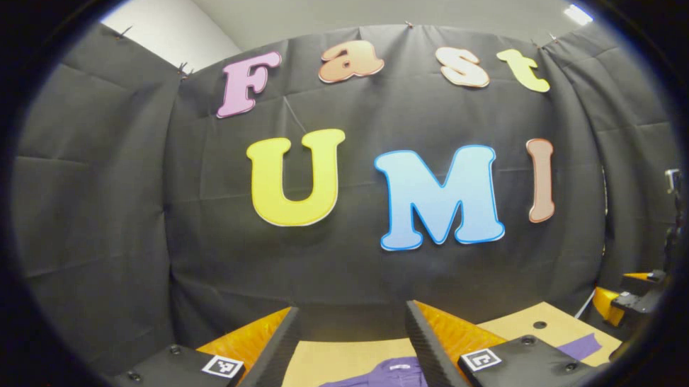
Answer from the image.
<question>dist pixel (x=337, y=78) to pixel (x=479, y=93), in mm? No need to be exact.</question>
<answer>531 millimeters</answer>
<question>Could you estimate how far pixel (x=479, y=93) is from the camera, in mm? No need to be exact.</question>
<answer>647 millimeters</answer>
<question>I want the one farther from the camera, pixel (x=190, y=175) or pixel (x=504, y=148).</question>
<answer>pixel (x=190, y=175)</answer>
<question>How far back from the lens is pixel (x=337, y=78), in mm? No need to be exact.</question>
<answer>742 millimeters</answer>
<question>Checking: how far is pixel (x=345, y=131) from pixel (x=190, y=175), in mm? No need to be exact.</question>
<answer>669 millimeters</answer>
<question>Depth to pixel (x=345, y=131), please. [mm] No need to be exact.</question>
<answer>711 millimeters</answer>
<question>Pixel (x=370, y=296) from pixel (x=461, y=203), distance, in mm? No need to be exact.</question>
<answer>439 millimeters</answer>
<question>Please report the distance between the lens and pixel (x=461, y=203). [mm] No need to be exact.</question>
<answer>626 millimeters</answer>
